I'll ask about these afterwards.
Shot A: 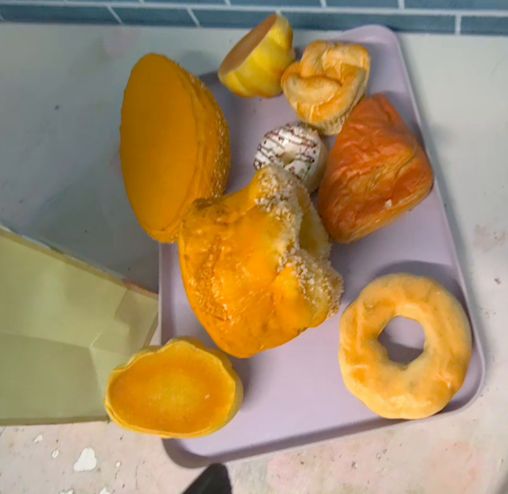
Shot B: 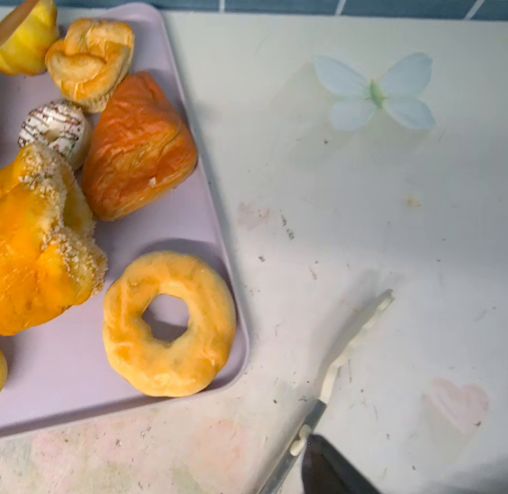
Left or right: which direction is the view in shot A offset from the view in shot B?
left
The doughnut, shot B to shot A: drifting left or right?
right
